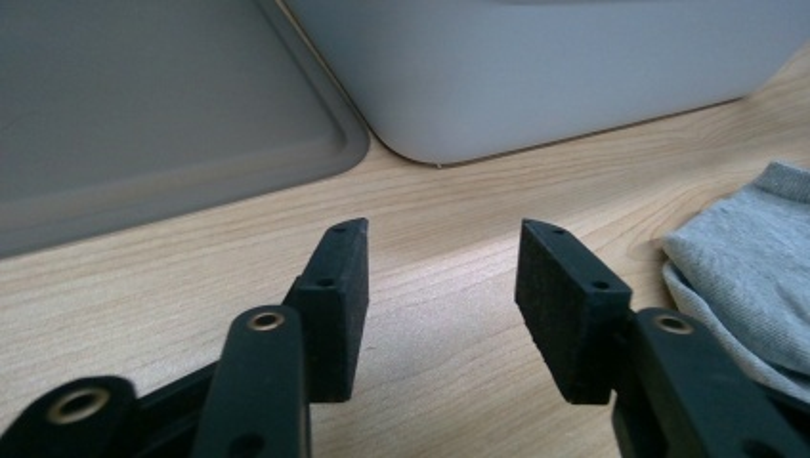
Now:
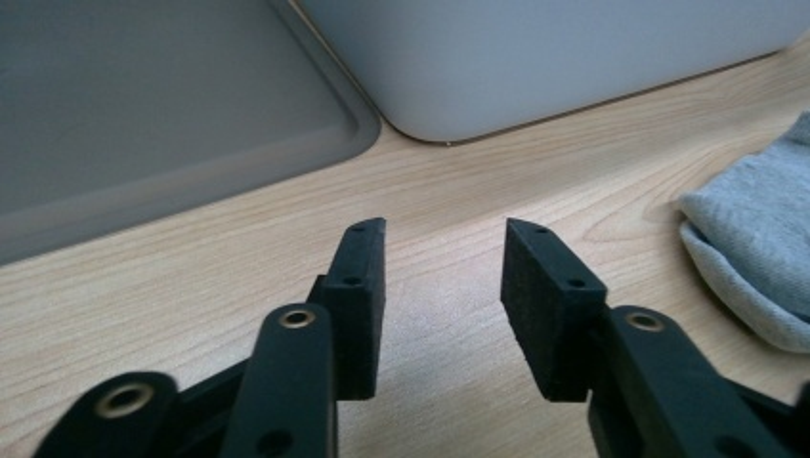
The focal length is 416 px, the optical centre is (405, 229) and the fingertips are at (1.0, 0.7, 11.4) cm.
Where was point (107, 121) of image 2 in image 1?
[66, 112]
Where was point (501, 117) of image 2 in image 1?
[492, 141]
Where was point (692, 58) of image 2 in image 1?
[671, 98]
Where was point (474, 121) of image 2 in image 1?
[465, 142]
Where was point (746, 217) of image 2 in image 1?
[727, 264]
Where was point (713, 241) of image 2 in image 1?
[695, 285]
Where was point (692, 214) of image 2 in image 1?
[675, 257]
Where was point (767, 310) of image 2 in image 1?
[747, 360]
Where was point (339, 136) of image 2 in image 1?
[326, 149]
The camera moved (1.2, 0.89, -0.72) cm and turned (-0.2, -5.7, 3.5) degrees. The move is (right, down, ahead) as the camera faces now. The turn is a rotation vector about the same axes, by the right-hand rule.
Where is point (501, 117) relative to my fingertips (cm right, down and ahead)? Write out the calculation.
Match in image 1: (492, 141)
Lens distortion: small
Corrected for the turn = (492, 141) rotated by (0.2, 5.7, -3.5) degrees = (531, 131)
Disparity in x = 531 − 501 = 30 px
Pixels from centre = 531 − 405 = 126 px
Depth = (focal length × move right − pixels from centre × move ahead) ÷ disparity = (416 × 1.2 − 126 × (-0.72)) ÷ 30 = (499.2 − (-90.72)) ÷ 30 = 589.92 ÷ 30 = 19.7 cm
Right of the camera = (x − centre x) × depth ÷ focal length = (501 − 405) × 19.7 ÷ 416 = 4.5 cm
Down from the camera = (y − centre y) × depth ÷ focal length = (117 − 229) × 19.7 ÷ 416 = -5.3 cm
From the fingertips = (right, down, depth) − fingertips = (4.5, -5.3, 19.7) − (1.0, 0.7, 11.4) = (3.5, -6.0, 8.3) cm
Between the fingers? no
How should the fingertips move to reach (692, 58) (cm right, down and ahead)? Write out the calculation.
Match in image 1: (671, 98)
Lens distortion: small
Corrected for the turn = (671, 98) rotated by (0.2, 5.7, -3.5) degrees = (724, 68)
Disparity in x = 724 − 692 = 32 px
Pixels from centre = 724 − 405 = 319 px
Depth = (focal length × move right − pixels from centre × move ahead) ÷ disparity = (416 × 1.2 − 319 × (-0.72)) ÷ 32 = (499.2 − (-229.68)) ÷ 32 = 728.88 ÷ 32 = 22.8 cm
Right of the camera ≈ 15.9 cm
Down from the camera ≈ -9.5 cm
From the fingertips = (right, down, depth) − fingertips = (15.9, -9.5, 22.8) − (1.0, 0.7, 11.4) = (14.9, -10.2, 11.4) cm
Between the fingers? no
